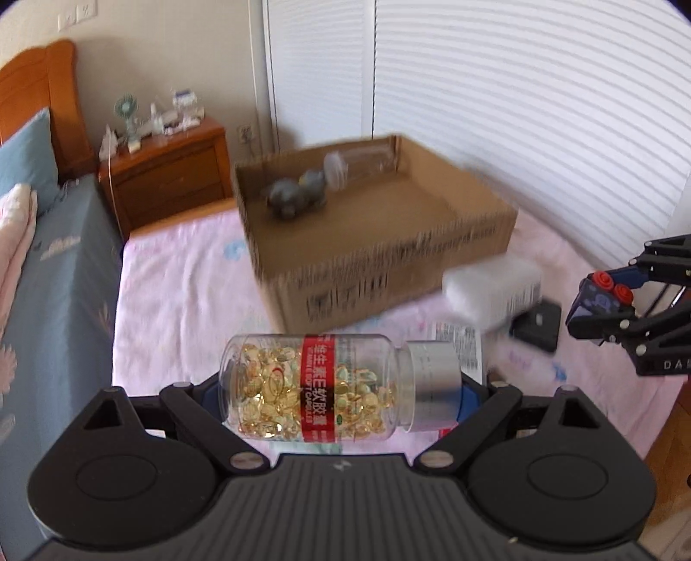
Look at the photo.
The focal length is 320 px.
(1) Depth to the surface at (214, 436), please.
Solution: 6.7cm
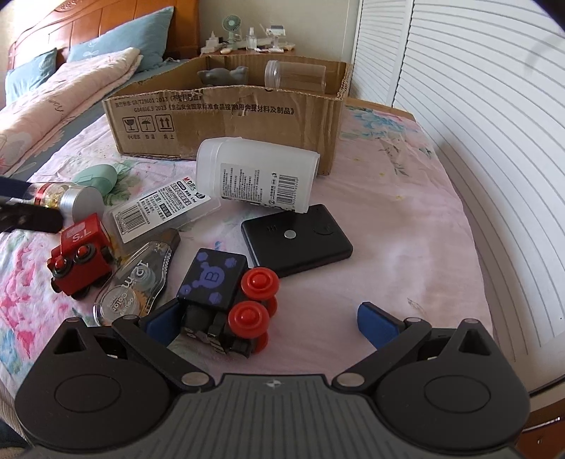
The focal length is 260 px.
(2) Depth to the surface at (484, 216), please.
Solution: 32.2cm
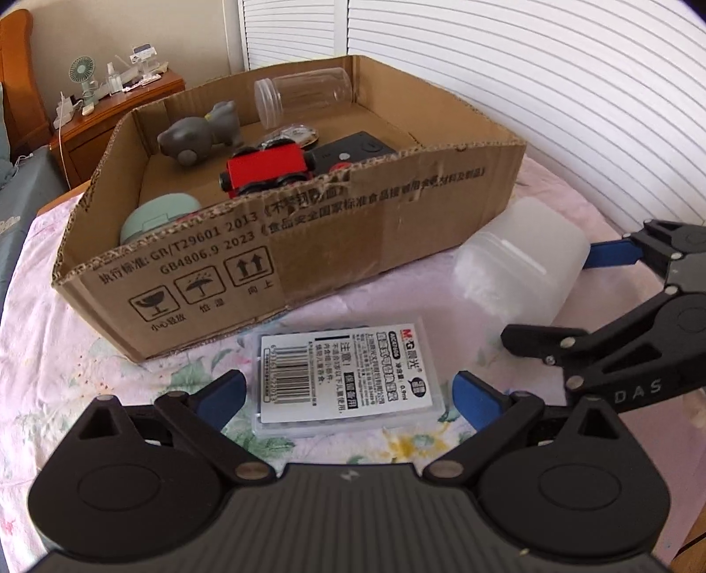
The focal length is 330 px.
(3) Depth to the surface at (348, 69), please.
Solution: 29.8cm
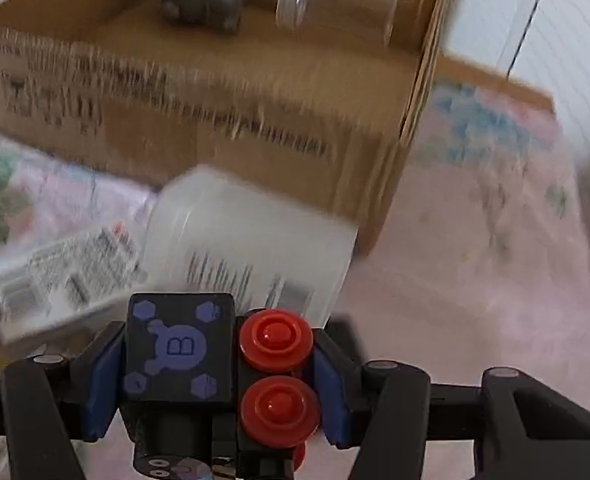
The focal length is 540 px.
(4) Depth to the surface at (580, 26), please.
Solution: 58.3cm
